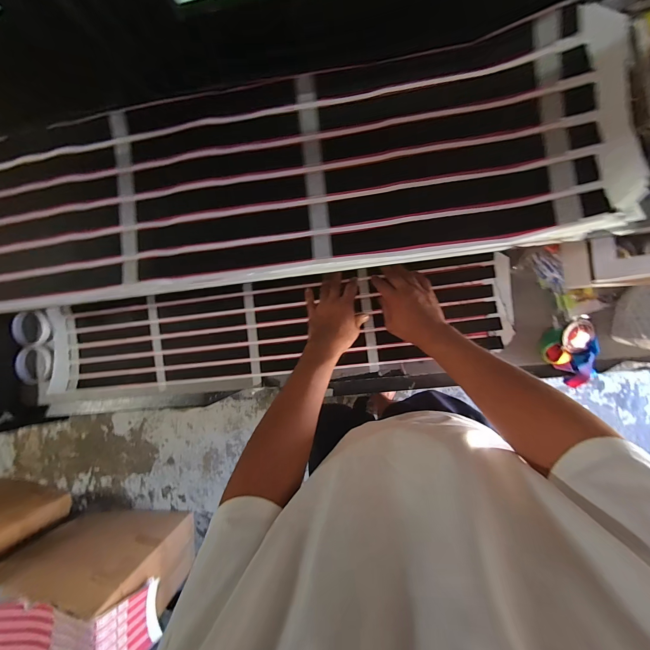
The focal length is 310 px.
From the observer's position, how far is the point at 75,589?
121.6 cm

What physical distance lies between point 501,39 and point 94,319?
2.873ft

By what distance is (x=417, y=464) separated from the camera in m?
0.350

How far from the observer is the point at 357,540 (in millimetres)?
276

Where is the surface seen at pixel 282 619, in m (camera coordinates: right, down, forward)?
(-0.032, 0.223, 0.234)

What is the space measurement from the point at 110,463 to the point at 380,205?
1.892 m

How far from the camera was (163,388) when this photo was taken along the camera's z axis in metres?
0.696

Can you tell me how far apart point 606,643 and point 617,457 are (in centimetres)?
14.7

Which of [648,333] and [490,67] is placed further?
[648,333]

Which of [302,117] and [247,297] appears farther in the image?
[247,297]

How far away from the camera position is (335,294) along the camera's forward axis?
0.565 m

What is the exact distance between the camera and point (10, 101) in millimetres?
400

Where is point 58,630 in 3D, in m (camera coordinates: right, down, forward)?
(-0.913, 1.046, 1.061)

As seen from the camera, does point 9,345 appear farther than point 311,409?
Yes

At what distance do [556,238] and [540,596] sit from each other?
300 millimetres

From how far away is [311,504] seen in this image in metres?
0.323

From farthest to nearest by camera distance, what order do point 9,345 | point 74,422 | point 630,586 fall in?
point 74,422 → point 9,345 → point 630,586

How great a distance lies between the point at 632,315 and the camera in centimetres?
50.8

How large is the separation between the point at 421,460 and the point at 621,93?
41.1 centimetres

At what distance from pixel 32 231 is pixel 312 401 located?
1.566 feet

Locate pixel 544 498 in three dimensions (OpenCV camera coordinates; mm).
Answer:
(203, 160, 286)

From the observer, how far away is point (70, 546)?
53.04 inches

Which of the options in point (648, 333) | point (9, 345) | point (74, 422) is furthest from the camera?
point (74, 422)
